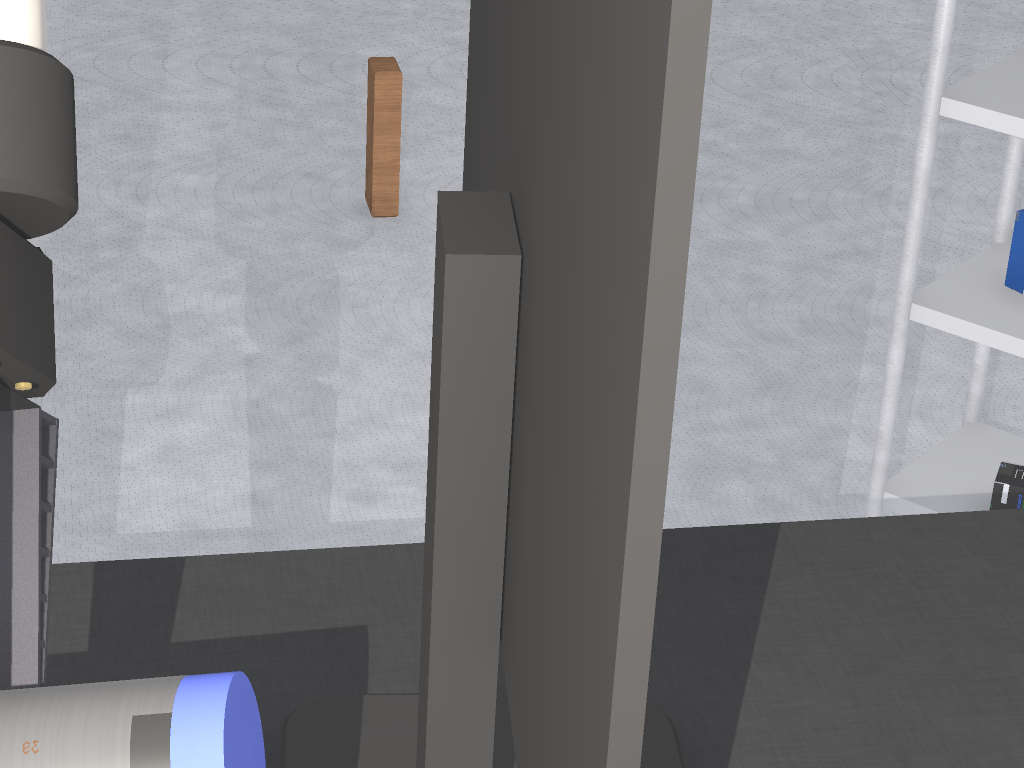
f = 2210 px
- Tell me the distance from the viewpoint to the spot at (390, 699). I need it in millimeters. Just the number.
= 964
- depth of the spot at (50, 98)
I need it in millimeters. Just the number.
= 662
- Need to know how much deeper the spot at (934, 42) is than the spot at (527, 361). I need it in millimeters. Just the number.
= 1155
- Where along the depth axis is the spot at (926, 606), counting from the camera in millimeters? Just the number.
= 1072
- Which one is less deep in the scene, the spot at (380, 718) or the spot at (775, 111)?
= spot at (380, 718)
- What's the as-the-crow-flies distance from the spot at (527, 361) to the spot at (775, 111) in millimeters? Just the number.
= 3555
